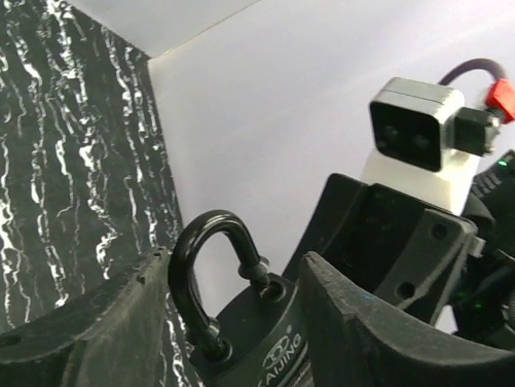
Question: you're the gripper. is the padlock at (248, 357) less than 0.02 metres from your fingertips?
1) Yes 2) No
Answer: 2

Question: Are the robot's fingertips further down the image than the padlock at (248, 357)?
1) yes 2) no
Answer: 2

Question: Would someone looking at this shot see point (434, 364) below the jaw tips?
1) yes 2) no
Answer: 1

